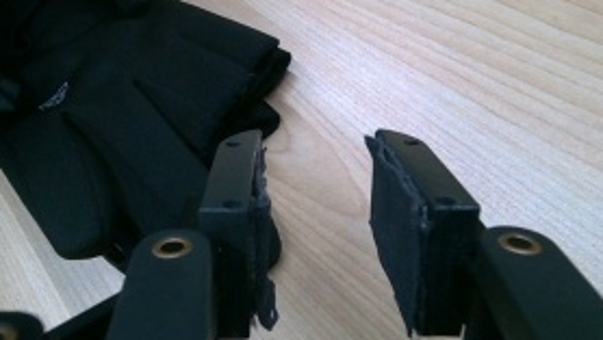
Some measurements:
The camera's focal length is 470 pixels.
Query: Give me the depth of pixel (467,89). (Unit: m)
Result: Approximately 0.170 meters.
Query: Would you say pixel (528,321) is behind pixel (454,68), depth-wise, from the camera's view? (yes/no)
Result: no
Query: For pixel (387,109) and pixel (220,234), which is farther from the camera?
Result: That would be pixel (387,109).
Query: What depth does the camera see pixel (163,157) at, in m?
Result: 0.161 meters from the camera.
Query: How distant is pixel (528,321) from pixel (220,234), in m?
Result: It's about 0.042 meters.
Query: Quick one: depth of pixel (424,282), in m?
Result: Somewhere near 0.077 meters.
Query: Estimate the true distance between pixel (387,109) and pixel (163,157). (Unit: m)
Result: Close to 0.081 meters.
